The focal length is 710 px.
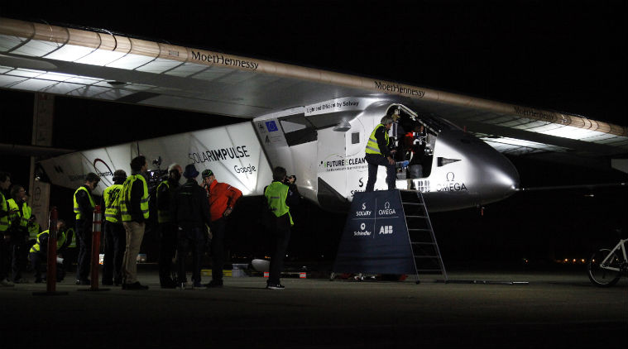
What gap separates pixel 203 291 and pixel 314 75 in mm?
6632

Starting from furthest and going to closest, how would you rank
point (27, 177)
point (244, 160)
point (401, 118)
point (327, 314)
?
point (27, 177) > point (244, 160) > point (401, 118) > point (327, 314)

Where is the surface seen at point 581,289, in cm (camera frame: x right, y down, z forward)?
(397, 172, 1048)

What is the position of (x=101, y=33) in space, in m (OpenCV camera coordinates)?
(-3.83, -2.54, 12.69)

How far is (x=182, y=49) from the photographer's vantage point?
13500 millimetres

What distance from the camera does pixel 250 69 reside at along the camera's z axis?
14.3 m

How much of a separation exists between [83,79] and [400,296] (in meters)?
9.69

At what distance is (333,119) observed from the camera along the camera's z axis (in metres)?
16.9

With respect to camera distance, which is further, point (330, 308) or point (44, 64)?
point (44, 64)

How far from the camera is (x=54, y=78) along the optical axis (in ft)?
49.8

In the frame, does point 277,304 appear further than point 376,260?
No

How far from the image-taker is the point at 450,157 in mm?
14195

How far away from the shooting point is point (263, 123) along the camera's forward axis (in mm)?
18734

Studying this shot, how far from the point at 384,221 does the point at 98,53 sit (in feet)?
19.9

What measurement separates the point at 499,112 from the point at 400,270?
8.12 metres

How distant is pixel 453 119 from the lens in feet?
62.8

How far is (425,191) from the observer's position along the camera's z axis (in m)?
14.6

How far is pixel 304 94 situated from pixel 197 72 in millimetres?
2762

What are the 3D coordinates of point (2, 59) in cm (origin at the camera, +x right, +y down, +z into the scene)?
(-595, -219, 1349)

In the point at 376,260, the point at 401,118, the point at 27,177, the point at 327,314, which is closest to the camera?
the point at 327,314

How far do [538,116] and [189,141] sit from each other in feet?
34.2

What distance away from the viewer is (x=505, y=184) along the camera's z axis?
1380 centimetres

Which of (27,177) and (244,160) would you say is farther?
(27,177)
